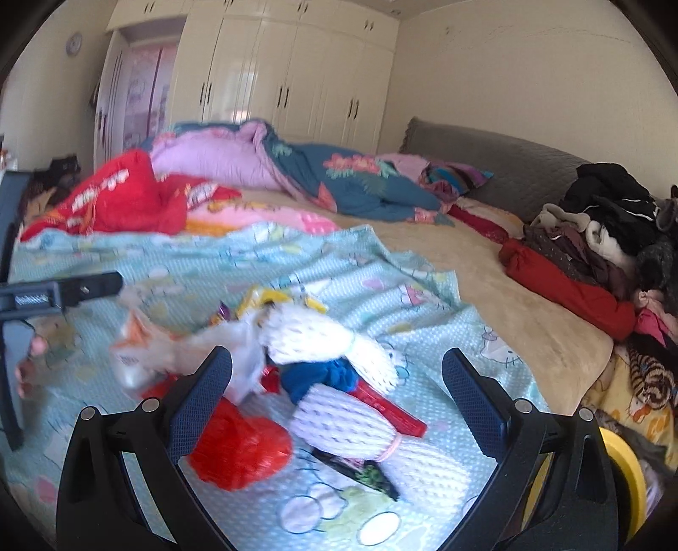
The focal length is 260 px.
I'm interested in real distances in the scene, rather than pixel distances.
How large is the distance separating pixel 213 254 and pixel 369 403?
345mm

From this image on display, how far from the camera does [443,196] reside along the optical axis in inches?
44.97

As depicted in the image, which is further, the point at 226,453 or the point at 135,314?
the point at 135,314

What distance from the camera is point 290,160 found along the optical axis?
38.75 inches

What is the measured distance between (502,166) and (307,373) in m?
1.656

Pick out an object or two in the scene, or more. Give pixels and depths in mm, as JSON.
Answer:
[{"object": "crumpled red bag", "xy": [239, 454], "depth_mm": 125}, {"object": "bedsheet", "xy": [423, 296], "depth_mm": 414}]

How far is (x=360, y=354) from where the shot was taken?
0.690ft

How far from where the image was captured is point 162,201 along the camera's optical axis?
507 mm

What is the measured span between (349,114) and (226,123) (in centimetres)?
191.7

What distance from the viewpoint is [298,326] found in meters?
0.186

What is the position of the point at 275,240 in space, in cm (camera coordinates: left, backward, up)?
(11.7, -47.8, 7.2)

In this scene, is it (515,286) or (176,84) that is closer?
(515,286)

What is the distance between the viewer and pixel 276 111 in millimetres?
2221

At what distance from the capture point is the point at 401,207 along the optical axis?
0.929 metres

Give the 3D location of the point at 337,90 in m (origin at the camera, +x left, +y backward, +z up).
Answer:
(-0.002, -2.305, 2.058)

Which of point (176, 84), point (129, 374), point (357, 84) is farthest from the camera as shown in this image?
point (357, 84)

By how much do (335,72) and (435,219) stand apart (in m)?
2.353

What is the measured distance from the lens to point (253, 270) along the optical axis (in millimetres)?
414
